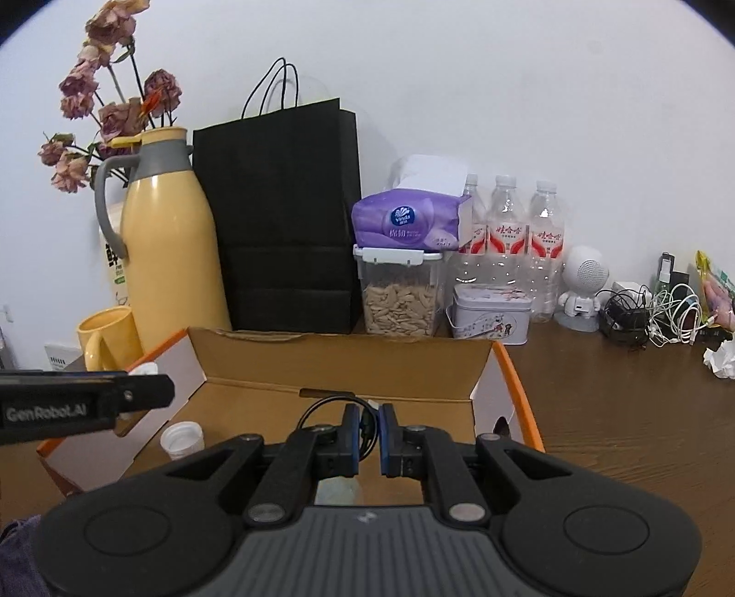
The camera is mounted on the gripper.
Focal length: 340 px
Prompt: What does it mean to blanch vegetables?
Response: Boil briefly, then chill in ice water.

Prompt: How far is point (106,193) from where the picture was taken?
Response: The depth of point (106,193) is 58.2 cm.

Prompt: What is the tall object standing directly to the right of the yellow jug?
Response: It is a black bag with handles.

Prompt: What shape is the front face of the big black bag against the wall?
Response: Its front face is roughly rectangular.

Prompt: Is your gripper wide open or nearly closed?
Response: Your gripper is nearly closed, with just a small gap between its fingertips.

Prompt: which of the brown wooden desk at (620,413) and point (266,158) does the camera see from farther away
Response: Between the brown wooden desk at (620,413) and point (266,158), the greater distance from the camera belongs to point (266,158).

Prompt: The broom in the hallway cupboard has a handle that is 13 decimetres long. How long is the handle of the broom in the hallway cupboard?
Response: The broom's handle is 13 decimetres long.

Prompt: What is the depth value of the small white ribbed bottle cap at (182,439)?
Response: By my estimate, the small white ribbed bottle cap at (182,439) is 25.3 cm from the camera.

